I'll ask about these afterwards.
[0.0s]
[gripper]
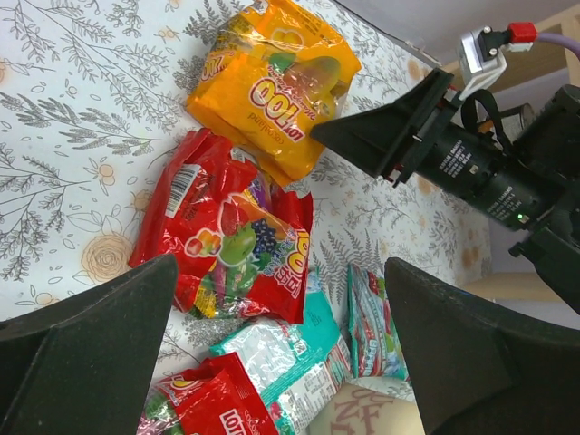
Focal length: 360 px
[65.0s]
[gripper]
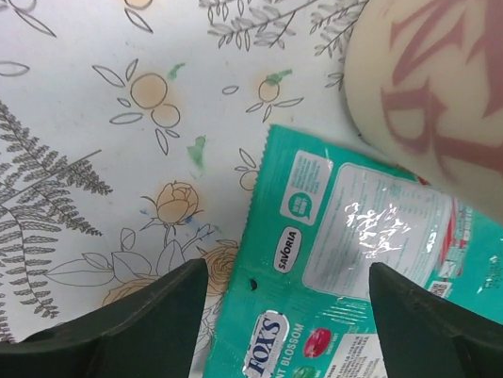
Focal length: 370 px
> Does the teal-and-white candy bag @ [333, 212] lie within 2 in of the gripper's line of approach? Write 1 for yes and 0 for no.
1
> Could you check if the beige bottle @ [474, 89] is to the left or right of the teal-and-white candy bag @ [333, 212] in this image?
right
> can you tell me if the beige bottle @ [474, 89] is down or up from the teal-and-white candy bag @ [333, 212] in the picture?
up
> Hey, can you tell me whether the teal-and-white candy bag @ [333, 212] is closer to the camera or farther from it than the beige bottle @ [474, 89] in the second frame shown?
farther
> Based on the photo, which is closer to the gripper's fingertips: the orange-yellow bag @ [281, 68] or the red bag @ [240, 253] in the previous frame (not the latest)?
red bag
